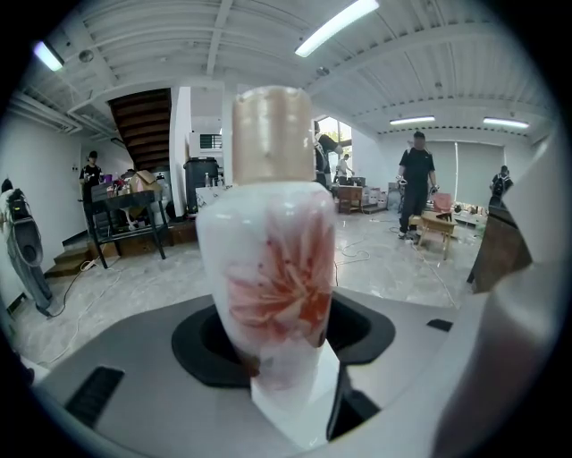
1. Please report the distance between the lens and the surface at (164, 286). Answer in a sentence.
The distance between the lens and the surface at (164, 286) is 0.91 m.
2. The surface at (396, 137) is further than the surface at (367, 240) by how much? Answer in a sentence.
The extra depth of the surface at (396, 137) over the surface at (367, 240) is 1.79 m.
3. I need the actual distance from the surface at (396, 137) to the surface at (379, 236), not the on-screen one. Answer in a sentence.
The actual distance between the surface at (396, 137) and the surface at (379, 236) is close to 4.64 m.
